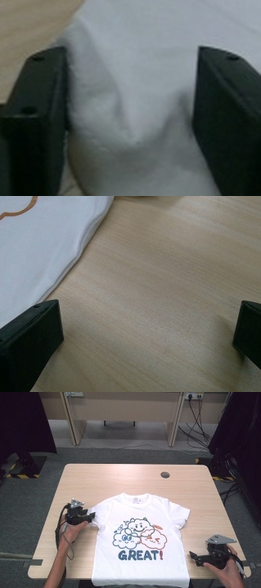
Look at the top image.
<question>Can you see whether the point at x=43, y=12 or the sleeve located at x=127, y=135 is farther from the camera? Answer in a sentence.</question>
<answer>Checking the point at x=43, y=12 against the sleeve located at x=127, y=135, the farther from the camera turns out to be the point at x=43, y=12.</answer>
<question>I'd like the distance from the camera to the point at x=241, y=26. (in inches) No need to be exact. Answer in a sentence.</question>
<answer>In camera coordinates, the point at x=241, y=26 has a depth of 5 in.</answer>
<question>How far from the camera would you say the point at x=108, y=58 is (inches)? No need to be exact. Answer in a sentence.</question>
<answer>In this image, the depth of the point at x=108, y=58 is roughly 4 in.</answer>
